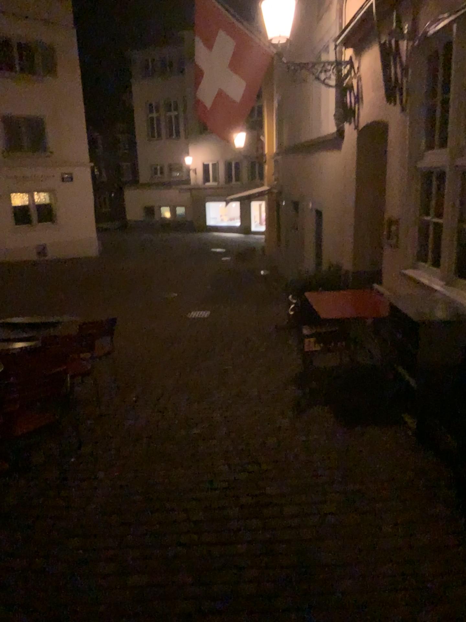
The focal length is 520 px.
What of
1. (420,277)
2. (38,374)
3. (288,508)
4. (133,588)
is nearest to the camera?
(133,588)

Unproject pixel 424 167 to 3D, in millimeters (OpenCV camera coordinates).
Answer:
(1654, -1170, 4453)

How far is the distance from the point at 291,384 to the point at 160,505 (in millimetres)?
2259

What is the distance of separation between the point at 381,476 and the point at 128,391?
2555 millimetres

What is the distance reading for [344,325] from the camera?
4582 millimetres

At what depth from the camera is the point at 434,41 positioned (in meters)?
4.01

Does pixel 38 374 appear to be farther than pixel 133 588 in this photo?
Yes

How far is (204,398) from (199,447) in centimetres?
96

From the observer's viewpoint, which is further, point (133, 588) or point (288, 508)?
point (288, 508)

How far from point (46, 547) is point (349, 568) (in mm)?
1475

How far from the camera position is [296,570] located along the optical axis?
233 cm

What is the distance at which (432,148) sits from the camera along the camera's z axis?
4352mm

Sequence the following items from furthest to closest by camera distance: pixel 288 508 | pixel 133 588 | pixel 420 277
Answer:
1. pixel 420 277
2. pixel 288 508
3. pixel 133 588

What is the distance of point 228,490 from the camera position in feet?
10.1

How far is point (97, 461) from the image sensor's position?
355cm

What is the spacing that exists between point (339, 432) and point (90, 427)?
1958mm

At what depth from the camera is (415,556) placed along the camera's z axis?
238 cm

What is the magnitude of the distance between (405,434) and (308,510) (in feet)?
4.15

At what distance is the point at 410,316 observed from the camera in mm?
3756

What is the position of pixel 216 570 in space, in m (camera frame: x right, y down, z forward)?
(-0.07, 1.20, 2.34)

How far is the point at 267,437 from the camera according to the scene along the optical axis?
12.7 feet

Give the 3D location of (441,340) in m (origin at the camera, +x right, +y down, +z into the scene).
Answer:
(1.41, 0.24, 3.48)
